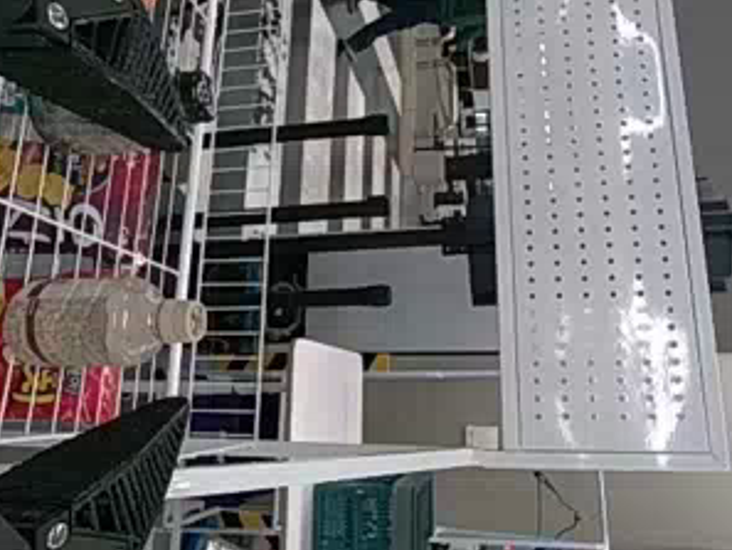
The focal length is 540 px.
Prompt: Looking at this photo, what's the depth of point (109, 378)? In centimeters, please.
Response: around 54.7 cm

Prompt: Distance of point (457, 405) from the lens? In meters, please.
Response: around 2.107 m

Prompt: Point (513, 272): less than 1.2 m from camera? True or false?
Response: true

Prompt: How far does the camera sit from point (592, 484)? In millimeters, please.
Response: around 1903 mm

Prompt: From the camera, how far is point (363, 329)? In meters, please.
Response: around 2.313 m

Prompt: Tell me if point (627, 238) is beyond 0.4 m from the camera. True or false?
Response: true

